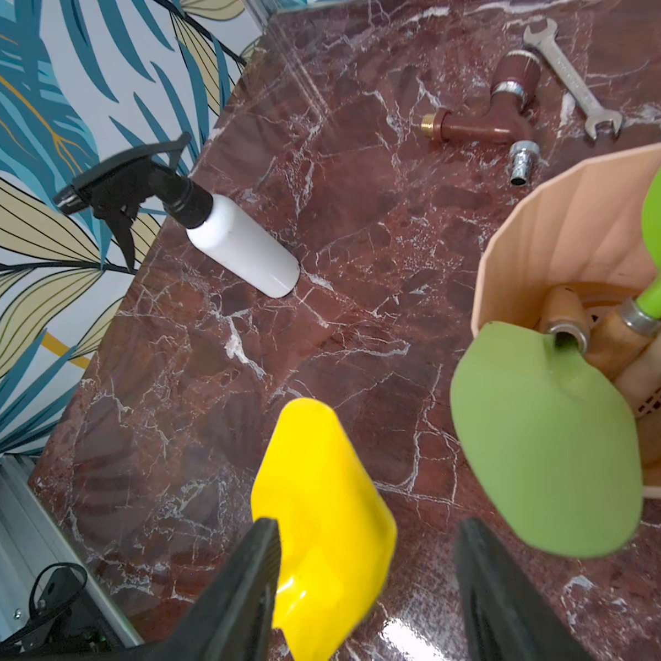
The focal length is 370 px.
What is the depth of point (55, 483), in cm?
44.1
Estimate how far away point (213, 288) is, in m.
0.44
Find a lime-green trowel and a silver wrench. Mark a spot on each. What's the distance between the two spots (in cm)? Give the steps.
Lime-green trowel: pixel (546, 425), depth ~ 12.7 cm
Silver wrench: pixel (542, 39), depth ~ 34.6 cm
Gap across the image ~ 29.9 cm
Depth gap = 34.6 - 12.7 = 21.9 cm
Total distance = sqrt(gap across the image**2 + depth gap**2) = sqrt(29.9**2 + 21.9**2) = 37.1 cm
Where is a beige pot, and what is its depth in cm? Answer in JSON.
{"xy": [568, 237], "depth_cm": 21.4}
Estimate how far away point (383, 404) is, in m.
0.31
